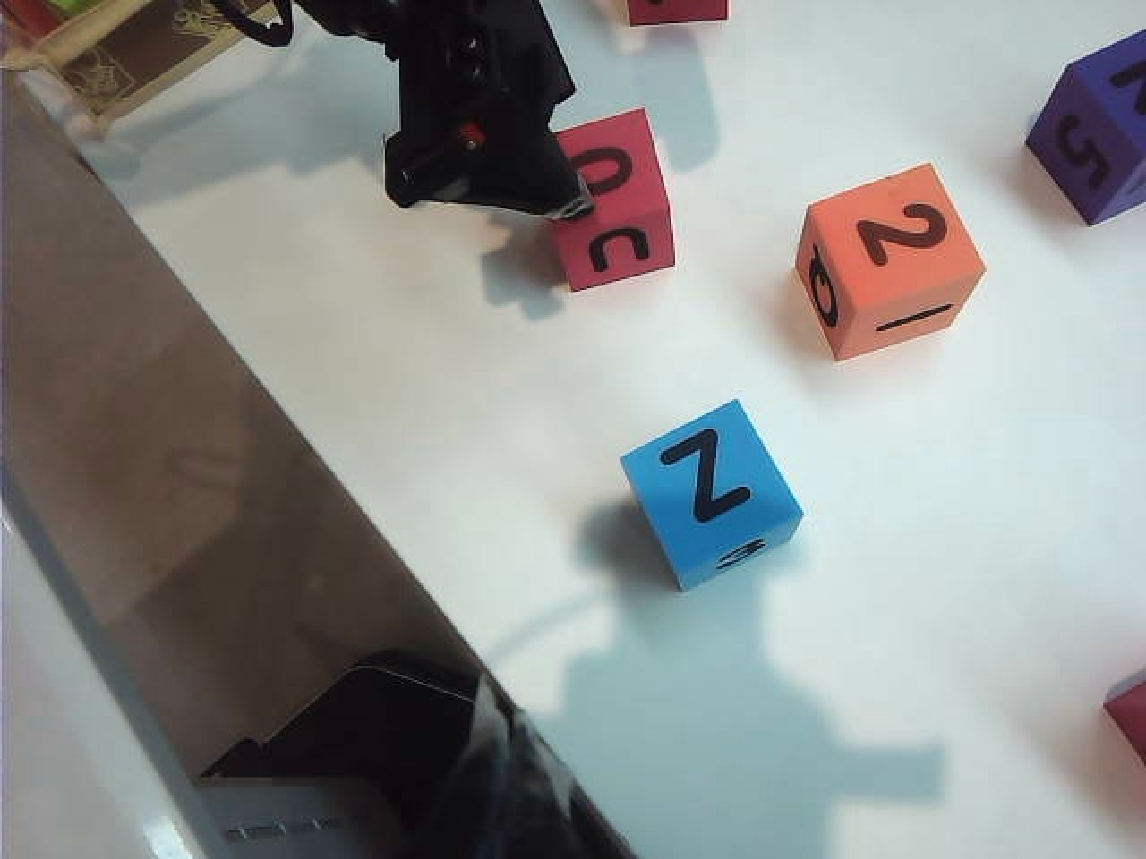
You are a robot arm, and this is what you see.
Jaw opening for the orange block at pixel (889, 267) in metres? 0.065
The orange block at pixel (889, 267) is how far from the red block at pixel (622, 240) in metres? 0.109
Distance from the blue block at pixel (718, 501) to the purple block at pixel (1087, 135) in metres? 0.218
